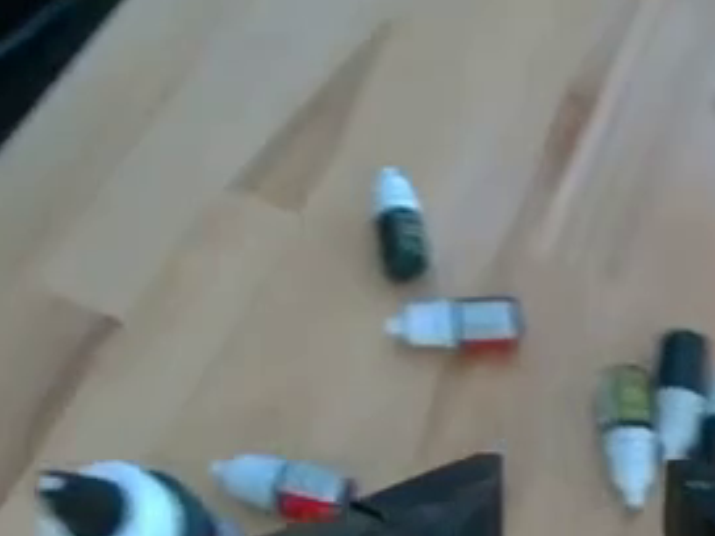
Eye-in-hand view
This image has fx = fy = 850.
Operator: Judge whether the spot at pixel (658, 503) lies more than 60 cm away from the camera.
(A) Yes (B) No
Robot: B
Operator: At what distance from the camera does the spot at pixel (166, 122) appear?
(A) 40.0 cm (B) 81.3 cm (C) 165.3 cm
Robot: A
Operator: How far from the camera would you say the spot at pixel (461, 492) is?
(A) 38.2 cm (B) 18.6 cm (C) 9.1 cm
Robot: C
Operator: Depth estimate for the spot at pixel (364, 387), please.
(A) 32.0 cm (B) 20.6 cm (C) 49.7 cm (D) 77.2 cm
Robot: A
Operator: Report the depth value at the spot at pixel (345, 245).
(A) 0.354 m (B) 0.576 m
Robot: A
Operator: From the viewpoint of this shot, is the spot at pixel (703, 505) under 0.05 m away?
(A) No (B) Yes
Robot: A
